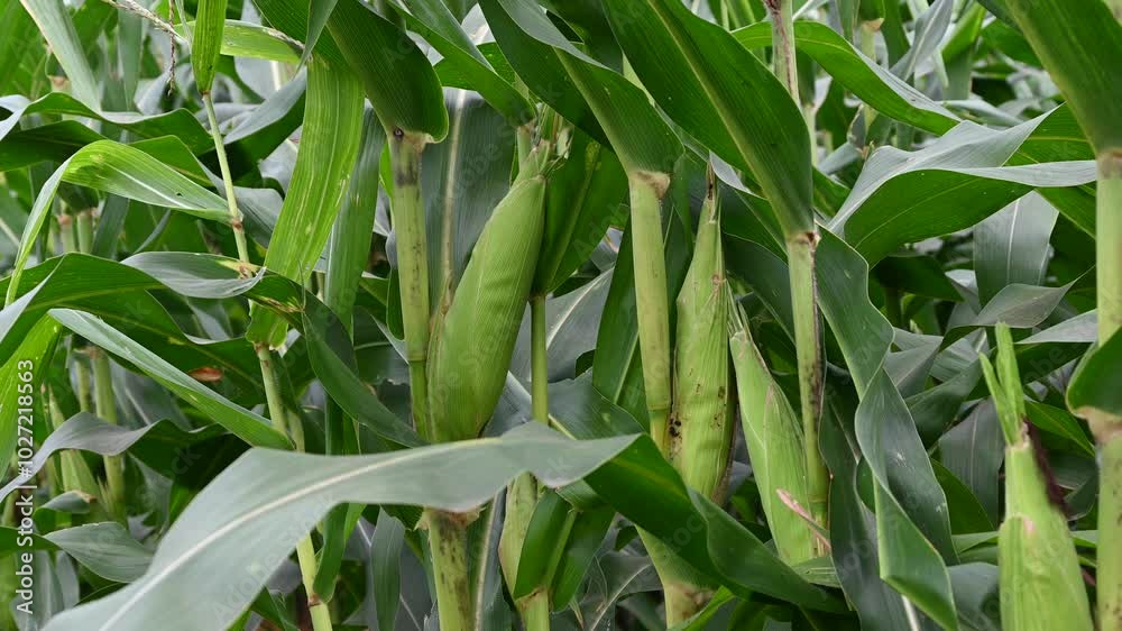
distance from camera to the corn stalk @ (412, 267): 1.3 m
